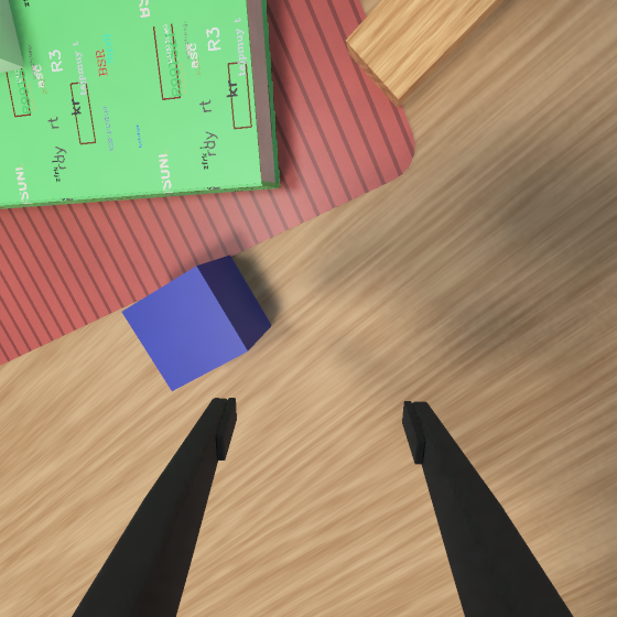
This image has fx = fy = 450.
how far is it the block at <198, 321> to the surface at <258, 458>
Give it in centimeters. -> 10.1 centimeters
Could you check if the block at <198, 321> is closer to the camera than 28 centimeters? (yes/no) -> yes
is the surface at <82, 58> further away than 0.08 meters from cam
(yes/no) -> yes
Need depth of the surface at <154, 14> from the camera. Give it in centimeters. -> 17.4 centimeters
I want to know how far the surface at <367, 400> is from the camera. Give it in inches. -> 9.1 inches
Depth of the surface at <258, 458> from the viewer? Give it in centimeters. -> 25.1 centimeters
